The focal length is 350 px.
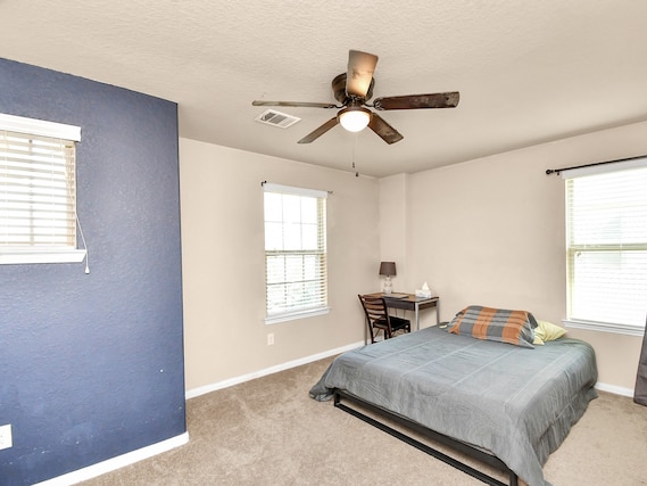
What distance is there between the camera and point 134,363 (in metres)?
2.33

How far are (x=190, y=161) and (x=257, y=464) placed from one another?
2.63 metres

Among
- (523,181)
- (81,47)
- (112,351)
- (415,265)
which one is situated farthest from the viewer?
(415,265)

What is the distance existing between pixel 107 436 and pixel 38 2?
2365mm

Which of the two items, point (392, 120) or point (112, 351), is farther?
point (392, 120)

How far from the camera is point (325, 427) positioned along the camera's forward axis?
8.81 ft

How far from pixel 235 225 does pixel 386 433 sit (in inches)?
94.3

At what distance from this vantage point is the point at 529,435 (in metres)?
1.92

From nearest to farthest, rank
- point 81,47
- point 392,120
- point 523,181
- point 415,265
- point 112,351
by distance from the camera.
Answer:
point 81,47 < point 112,351 < point 392,120 < point 523,181 < point 415,265

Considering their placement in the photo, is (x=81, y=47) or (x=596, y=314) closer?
(x=81, y=47)

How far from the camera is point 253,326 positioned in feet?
12.4

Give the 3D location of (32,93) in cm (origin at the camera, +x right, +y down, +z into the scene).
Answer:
(-167, -86, 206)

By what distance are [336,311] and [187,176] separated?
2.42 m

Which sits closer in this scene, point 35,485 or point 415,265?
point 35,485

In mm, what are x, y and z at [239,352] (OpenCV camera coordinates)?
(-879, 1149, 3672)

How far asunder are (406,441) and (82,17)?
3099mm

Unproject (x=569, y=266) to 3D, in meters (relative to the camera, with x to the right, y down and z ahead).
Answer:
(2.47, 0.24, 3.38)

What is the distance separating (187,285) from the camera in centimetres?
335

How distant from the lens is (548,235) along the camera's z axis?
3526 mm

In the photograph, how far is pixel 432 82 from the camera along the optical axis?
2.21 meters

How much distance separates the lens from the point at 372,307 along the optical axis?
432 centimetres

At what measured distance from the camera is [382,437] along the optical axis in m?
2.52

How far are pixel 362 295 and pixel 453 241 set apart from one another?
142cm
